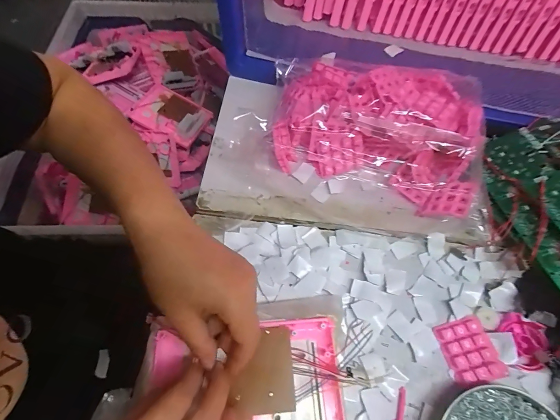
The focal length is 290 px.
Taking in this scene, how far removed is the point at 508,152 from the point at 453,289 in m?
0.184

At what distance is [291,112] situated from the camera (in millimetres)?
358

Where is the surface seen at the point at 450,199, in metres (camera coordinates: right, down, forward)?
(0.198, -0.013, 0.338)

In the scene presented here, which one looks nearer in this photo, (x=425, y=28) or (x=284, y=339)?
(x=284, y=339)

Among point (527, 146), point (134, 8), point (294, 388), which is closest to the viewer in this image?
point (294, 388)

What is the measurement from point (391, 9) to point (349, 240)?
0.390 metres

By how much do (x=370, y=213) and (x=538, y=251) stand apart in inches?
6.95

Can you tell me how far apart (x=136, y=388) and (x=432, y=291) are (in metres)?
0.320

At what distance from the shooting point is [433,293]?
0.335m

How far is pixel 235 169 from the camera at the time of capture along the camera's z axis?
380 mm

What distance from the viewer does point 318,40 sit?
0.505 metres

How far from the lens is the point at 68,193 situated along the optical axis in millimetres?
681

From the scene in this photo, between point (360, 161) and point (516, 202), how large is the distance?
0.184 meters

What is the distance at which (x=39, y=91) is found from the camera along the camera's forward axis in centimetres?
27.8

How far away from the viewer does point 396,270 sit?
1.128ft

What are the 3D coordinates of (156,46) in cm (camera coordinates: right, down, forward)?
(-34.3, -45.5, 80.8)

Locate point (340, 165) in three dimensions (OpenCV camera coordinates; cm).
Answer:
(7.8, -5.7, 37.2)

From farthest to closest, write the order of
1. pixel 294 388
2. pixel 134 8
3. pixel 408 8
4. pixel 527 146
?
pixel 134 8 > pixel 408 8 > pixel 527 146 > pixel 294 388

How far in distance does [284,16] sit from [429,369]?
0.571 metres

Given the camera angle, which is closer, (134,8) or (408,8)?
(408,8)

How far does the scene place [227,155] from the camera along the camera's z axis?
0.395 metres

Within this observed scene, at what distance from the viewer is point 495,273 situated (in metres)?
0.341

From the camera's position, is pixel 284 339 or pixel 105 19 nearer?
pixel 284 339
